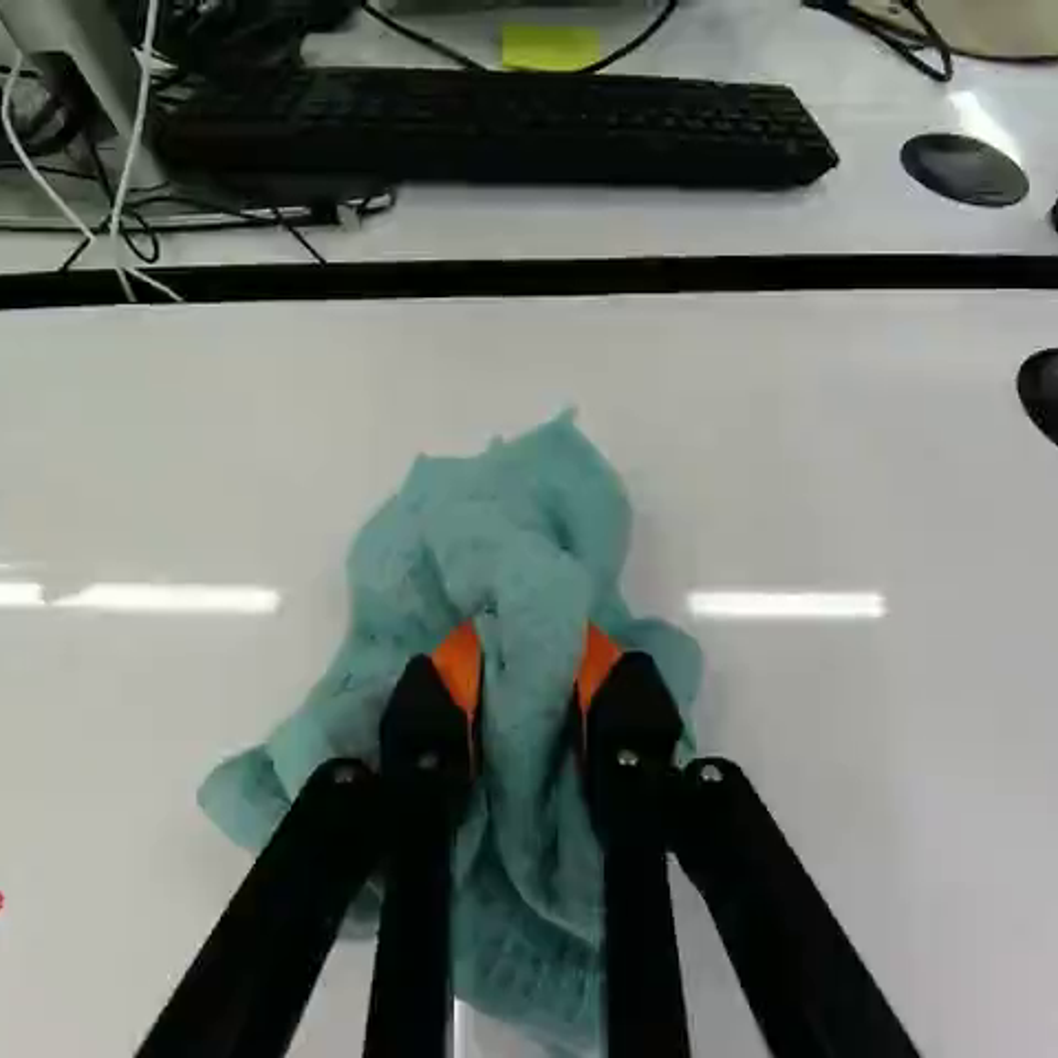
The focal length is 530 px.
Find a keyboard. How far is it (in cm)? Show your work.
Position in the image: (466, 126)
Opposite edges: (164, 121), (823, 133)
Size in the image = sqrt((823 - 164)^2 + (133 - 121)^2) = 659 px
True size ≈ 42.4 cm
Depth = focal length * true size / size in the image = 530 * 42.4 / 659 = 34.1 cm
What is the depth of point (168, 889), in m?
0.180
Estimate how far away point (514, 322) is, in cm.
30.3
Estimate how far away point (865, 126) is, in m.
0.390
